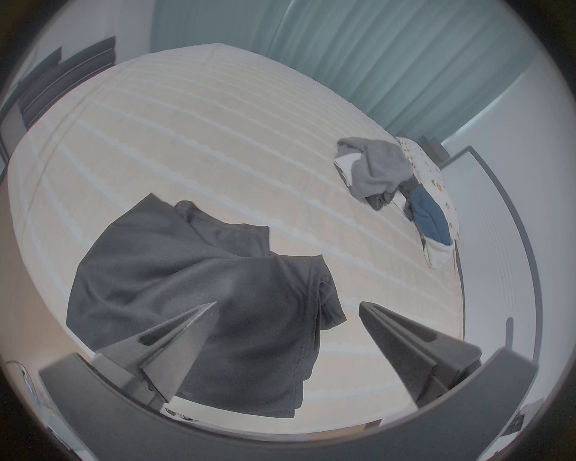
distance the spot at pixel (325, 326) to the spot at pixel (169, 139) (centimeters):
40.4
d_depth(the spot at pixel (325, 326), the spot at pixel (173, 240)) (centimeters):
5.1
camera depth of the spot at pixel (382, 162) (centimeters):
31.5
camera-to-spot at pixel (169, 139) distance (centimeters):
21.5
